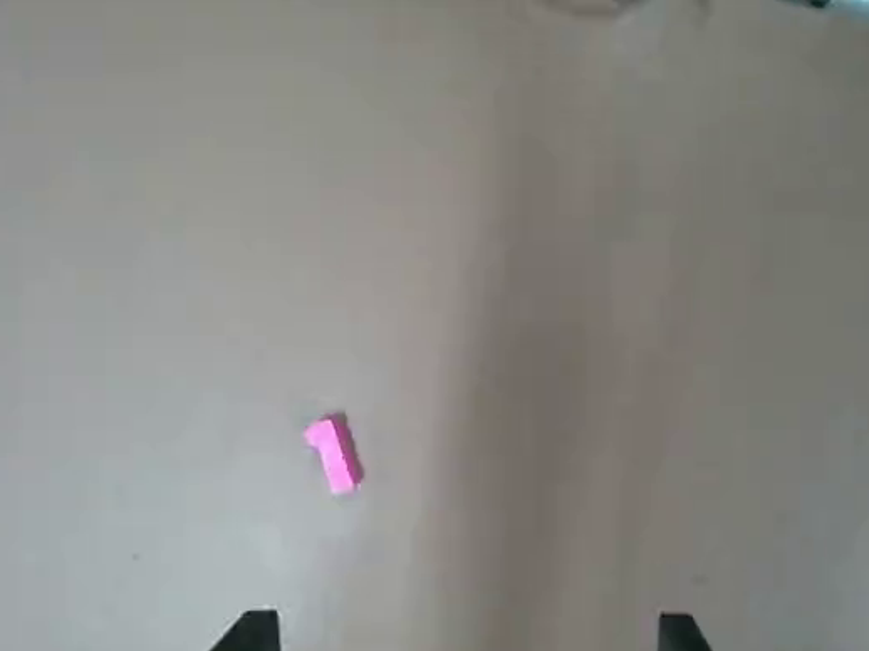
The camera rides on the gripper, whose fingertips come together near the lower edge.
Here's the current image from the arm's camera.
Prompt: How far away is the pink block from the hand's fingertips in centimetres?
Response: 19.6 cm

